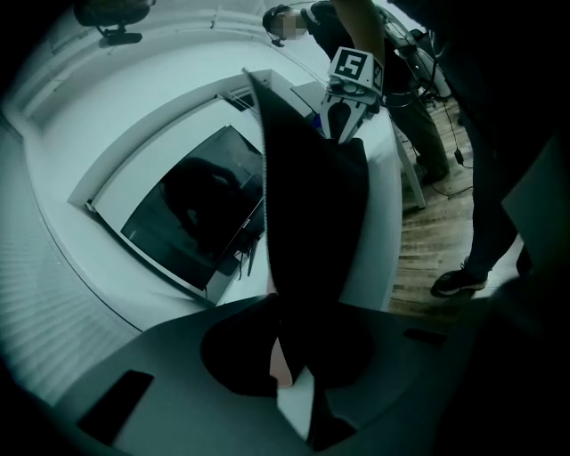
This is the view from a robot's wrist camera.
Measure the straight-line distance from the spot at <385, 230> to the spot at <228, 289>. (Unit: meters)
0.646 m
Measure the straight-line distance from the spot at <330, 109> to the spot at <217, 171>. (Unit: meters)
0.452 m
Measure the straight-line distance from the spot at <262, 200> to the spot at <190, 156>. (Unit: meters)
0.354 m
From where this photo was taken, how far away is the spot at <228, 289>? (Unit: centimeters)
58.0 cm
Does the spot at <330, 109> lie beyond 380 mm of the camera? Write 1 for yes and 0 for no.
0
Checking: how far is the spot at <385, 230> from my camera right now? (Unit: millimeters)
167 mm
